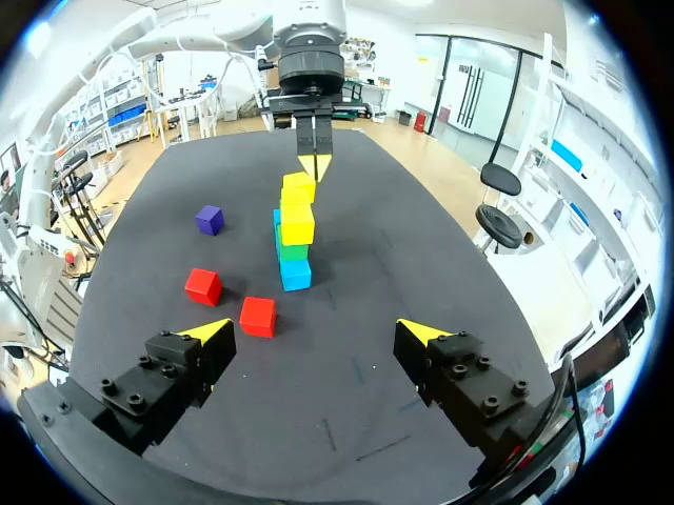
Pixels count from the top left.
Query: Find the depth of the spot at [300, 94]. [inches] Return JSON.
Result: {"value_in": 8.5}
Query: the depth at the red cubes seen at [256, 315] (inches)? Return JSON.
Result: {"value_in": 7.7}
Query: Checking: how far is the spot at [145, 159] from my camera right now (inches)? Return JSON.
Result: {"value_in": 84.3}
